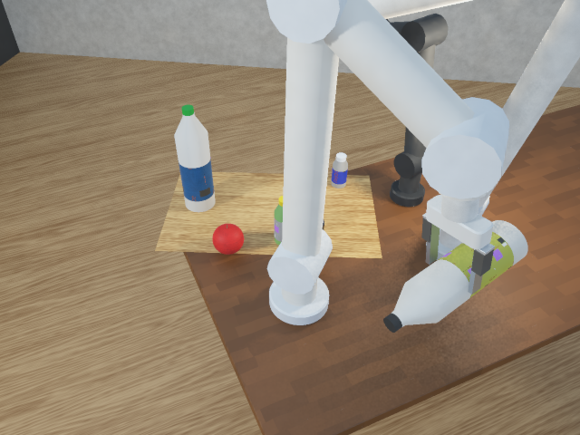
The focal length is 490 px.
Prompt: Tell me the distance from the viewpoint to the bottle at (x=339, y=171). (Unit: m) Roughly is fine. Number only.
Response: 1.5

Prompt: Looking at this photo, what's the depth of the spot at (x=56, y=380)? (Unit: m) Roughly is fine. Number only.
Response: 2.0

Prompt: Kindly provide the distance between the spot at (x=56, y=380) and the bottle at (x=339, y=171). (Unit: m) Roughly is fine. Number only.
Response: 1.4

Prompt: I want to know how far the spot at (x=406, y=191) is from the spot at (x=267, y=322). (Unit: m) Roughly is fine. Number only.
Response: 0.6

